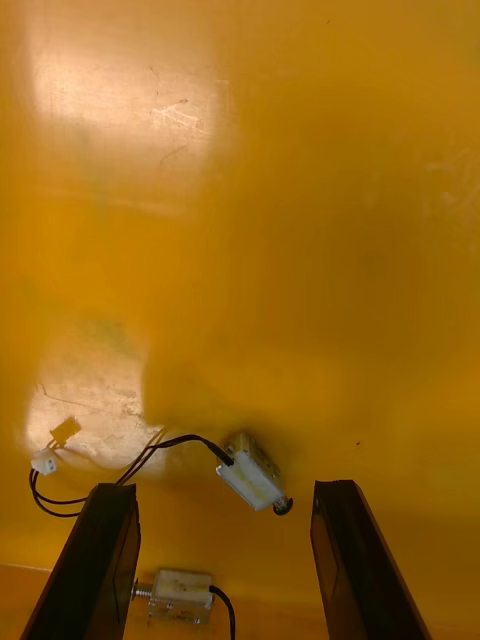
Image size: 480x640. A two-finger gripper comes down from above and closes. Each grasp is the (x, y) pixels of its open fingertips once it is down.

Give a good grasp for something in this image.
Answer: [[206, 496], [276, 415]]

